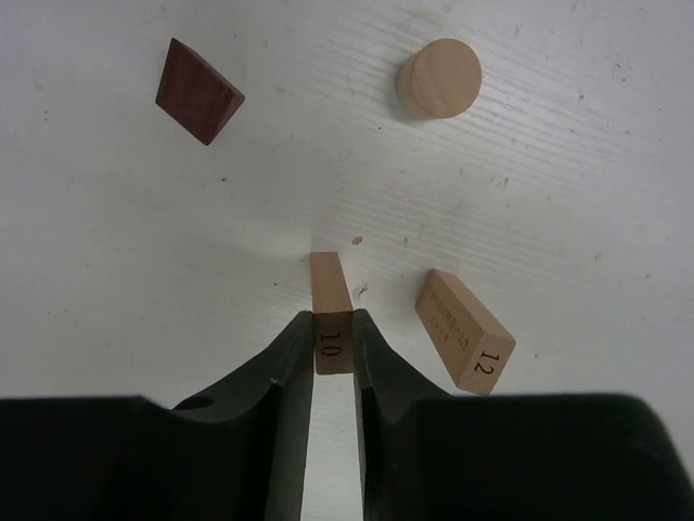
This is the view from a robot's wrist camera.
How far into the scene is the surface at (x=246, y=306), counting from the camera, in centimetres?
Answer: ~22 cm
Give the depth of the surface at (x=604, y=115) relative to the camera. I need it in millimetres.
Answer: ~204 mm
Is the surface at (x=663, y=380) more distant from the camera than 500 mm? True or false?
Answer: False
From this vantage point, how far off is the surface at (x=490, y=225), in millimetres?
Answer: ~217 mm
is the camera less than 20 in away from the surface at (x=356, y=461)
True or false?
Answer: True
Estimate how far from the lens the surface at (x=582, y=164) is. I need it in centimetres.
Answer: ~21 cm
